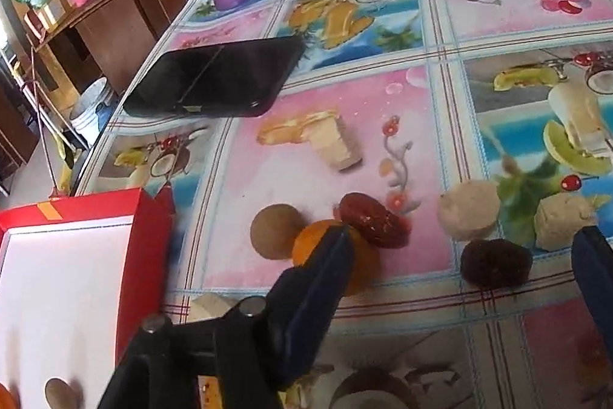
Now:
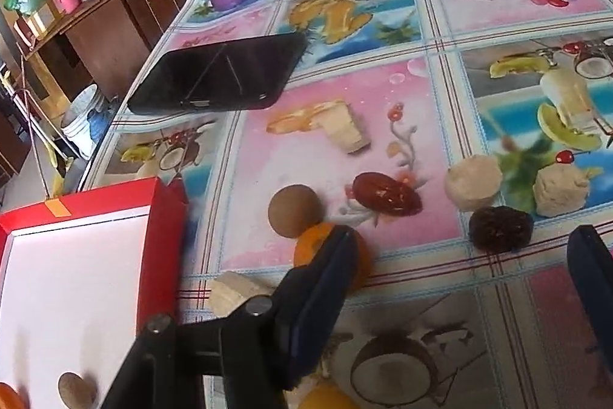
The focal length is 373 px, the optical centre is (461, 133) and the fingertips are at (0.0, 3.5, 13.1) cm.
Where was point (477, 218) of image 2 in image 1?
[470, 251]
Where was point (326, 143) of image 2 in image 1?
[316, 158]
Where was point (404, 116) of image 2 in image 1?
[399, 131]
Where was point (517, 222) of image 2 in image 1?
[514, 257]
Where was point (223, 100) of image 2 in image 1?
[216, 105]
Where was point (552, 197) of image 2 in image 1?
[553, 230]
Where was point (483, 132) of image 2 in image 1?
[483, 151]
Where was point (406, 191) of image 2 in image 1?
[395, 216]
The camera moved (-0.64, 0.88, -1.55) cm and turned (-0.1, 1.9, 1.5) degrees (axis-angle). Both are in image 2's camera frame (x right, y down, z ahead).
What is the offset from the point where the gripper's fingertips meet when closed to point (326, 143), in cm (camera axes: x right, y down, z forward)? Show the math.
In image 1: (316, 158)
Lens distortion: small
Corrected for the turn = (316, 158) rotated by (0.1, -1.9, -1.5) degrees = (302, 162)
Shift in x = 302 - 326 = -24 px
Pixels from centre = 302 - 461 = -159 px
Depth = (focal length · move right - pixels from centre · move ahead) / shift = (373 · (-0.64) - (-159) · (-1.55)) / (-24) = (-238.72 - 246.45) / (-24) = -485.17 / (-24) = 20.2 cm
Right of the camera ≈ -7.6 cm
Down from the camera ≈ 0.5 cm
Offset = (right, down, depth) - fingertips = (-7.6, 0.5, 20.2) - (0.0, 3.5, 13.1) = (-7.6, -3.0, 7.1) cm
Would the fingertips close on that exact spot? no
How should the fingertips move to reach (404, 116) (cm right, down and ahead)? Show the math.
In image 1: (399, 131)
Lens distortion: small
Corrected for the turn = (399, 131) rotated by (0.1, -1.9, -1.5) degrees = (386, 132)
Shift in x = 386 - 404 = -18 px
Pixels from centre = 386 - 461 = -75 px
Depth = (focal length · move right - pixels from centre · move ahead) / shift = (373 · (-0.64) - (-75) · (-1.55)) / (-18) = (-238.72 - 116.25) / (-18) = -354.97 / (-18) = 19.7 cm
Right of the camera = (x - centre x) · depth / focal length = (404 - 461) · 19.7 / 373 = -3.0 cm
Down from the camera = (y - centre y) · depth / focal length = (116 - 133) · 19.7 / 373 = -0.9 cm
Offset = (right, down, depth) - fingertips = (-3.0, -0.9, 19.7) - (0.0, 3.5, 13.1) = (-3.0, -4.4, 6.6) cm
Would the fingertips close on that exact spot? no
